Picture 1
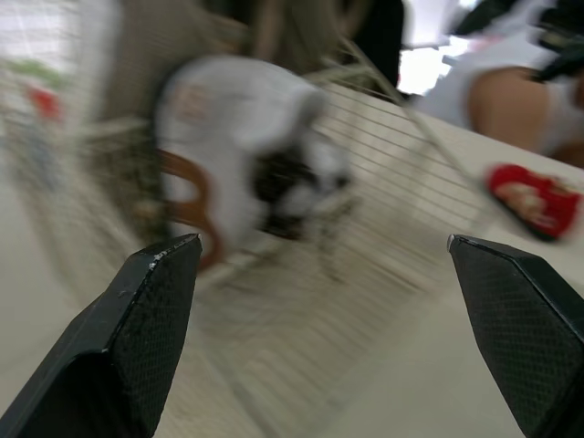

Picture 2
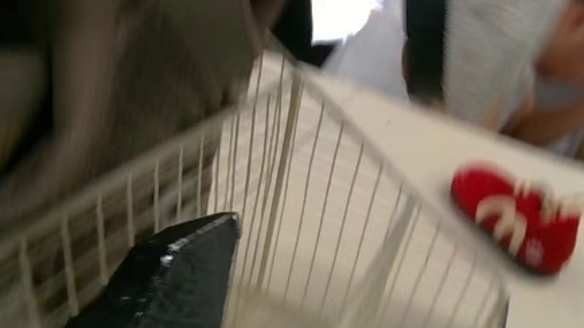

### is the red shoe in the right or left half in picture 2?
right

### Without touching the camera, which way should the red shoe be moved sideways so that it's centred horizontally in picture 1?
left

